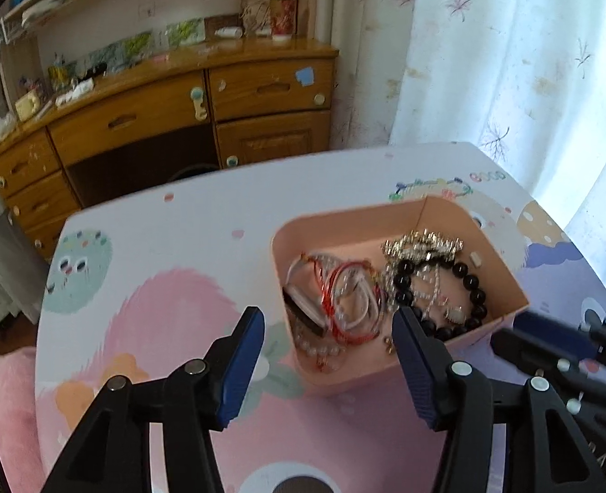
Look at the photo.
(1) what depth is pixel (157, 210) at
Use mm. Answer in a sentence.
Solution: That's 293 millimeters.
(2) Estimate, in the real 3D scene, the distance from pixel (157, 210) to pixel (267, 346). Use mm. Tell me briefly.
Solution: Looks like 205 millimeters.
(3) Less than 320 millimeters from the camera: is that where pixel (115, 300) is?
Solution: Yes.
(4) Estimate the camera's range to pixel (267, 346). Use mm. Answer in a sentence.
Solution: It's 198 millimeters away.
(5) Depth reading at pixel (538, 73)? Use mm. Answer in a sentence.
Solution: It's roughly 222 millimeters from the lens.
